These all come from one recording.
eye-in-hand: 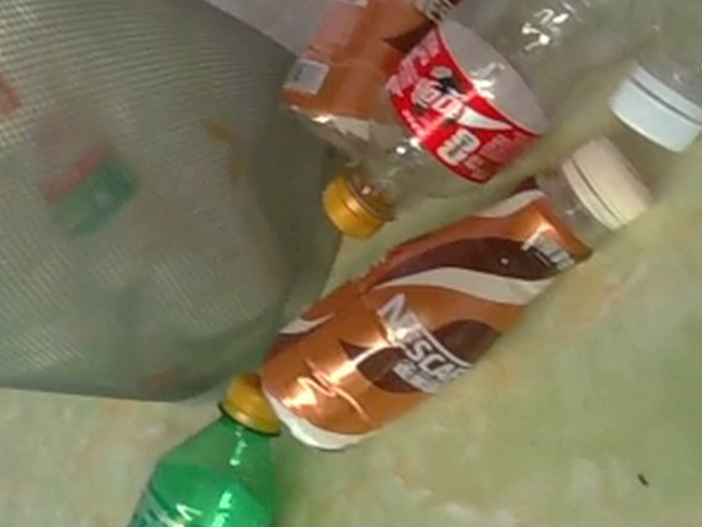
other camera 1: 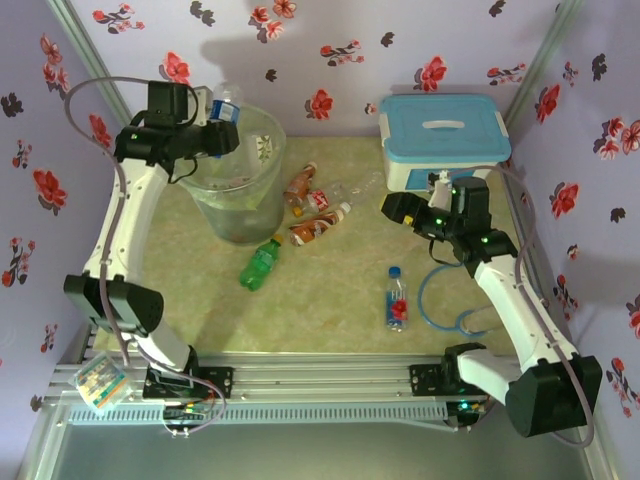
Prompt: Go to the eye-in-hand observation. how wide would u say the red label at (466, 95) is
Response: 2.3 inches

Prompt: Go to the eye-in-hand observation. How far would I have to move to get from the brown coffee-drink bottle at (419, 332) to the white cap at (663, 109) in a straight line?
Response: 4.6 inches

